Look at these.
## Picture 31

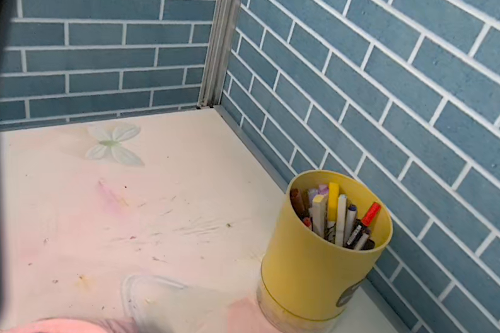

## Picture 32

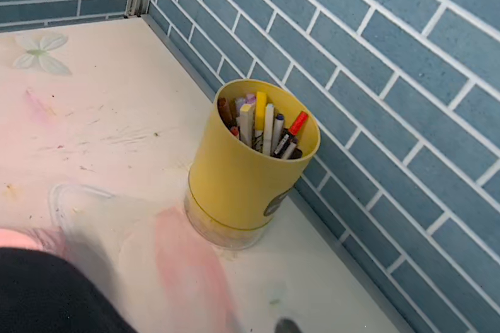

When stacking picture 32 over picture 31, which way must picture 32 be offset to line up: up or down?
down
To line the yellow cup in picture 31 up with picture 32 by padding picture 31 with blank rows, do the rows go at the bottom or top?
bottom
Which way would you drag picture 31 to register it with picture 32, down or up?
up
